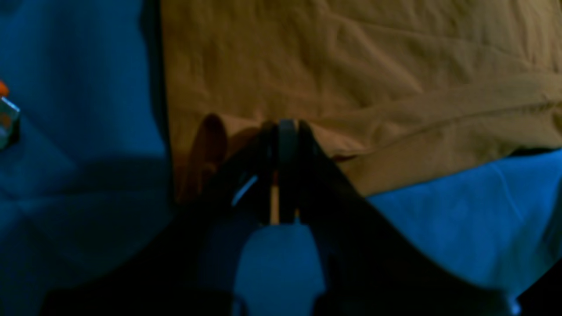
point (495,134) camera depth	22.0 cm.
point (164,155) z distance from camera	13.1 cm.
camera proximity point (469,34) vs point (185,37)	Point (185,37).
point-to-point distance point (267,62)–point (495,134)	22.1 cm.
camera depth of point (267,62)	15.1 cm.
distance point (26,118) to point (84,127)	2.4 cm.
distance camera to point (84,127)	11.8 cm.
lens-to-point (26,118) distance	11.0 cm.
